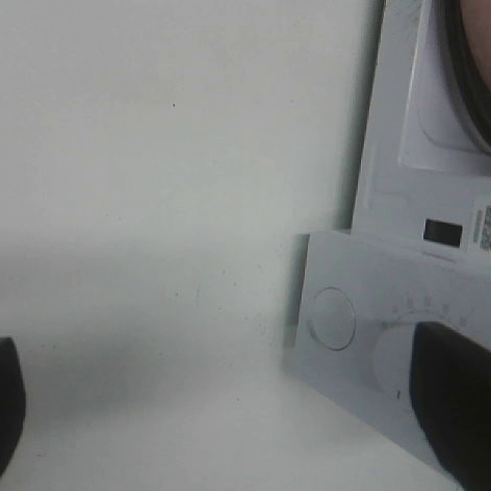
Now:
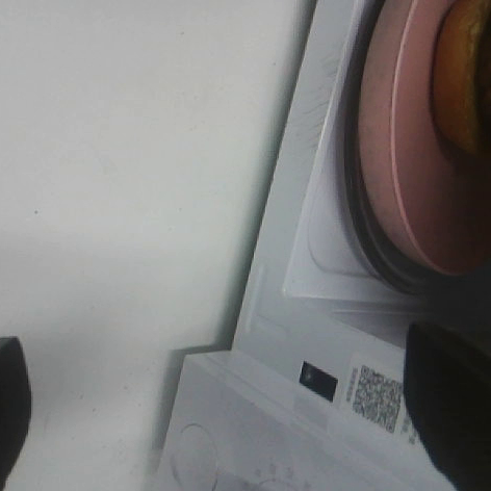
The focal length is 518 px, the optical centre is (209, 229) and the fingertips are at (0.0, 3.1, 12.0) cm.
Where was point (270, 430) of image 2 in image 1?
[404, 270]
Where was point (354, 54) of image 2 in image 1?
out of view
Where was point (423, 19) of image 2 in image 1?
out of view
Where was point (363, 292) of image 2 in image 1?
[478, 164]
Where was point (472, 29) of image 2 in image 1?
out of view
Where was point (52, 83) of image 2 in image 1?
out of view
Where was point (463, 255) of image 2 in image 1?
out of view
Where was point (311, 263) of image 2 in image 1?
[423, 137]
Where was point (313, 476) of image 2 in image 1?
[451, 298]
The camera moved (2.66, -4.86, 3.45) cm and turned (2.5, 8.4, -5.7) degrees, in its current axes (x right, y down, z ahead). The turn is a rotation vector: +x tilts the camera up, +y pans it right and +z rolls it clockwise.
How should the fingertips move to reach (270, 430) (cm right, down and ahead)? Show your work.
In image 1: (404, 270)
Lens distortion: small
Corrected for the turn = (404, 270) rotated by (-2.5, -8.4, 5.7) degrees = (316, 305)
Shift in y = 305 - 430 = -125 px
Pixels from centre = 305 - 229 = 76 px
Depth = (focal length * move down - pixels from centre * move ahead) / shift = (518 * (-4.86) - 76 * 3.45) / (-125) = (-2517.48 - 262.2) / (-125) = -2779.68 / (-125) = 22.2 cm
Right of the camera = (x - centre x) * depth / focal length = (270 - 209) * 22.2 / 518 = 2.6 cm
Down from the camera = (y - centre y) * depth / focal length = (430 - 229) * 22.2 / 518 = 8.6 cm
Offset = (right, down, depth) - fingertips = (2.6, 8.6, 22.2) - (0.0, 3.1, 12.0) = (2.6, 5.5, 10.2) cm
Between the fingers? no
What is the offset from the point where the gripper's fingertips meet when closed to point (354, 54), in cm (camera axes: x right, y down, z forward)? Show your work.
In image 1: out of view, so can't triangulate
Depth ≈ 27.4 cm
Right of the camera = (x - centre x) * depth / focal length = (354 - 209) * 27.4 / 518 = 7.7 cm
Down from the camera = (y - centre y) * depth / focal length = (54 - 229) * 27.4 / 518 = -9.3 cm
Offset = (right, down, depth) - fingertips = (7.7, -9.3, 27.4) - (0.0, 3.1, 12.0) = (7.7, -12.4, 15.4) cm
Between the fingers? no
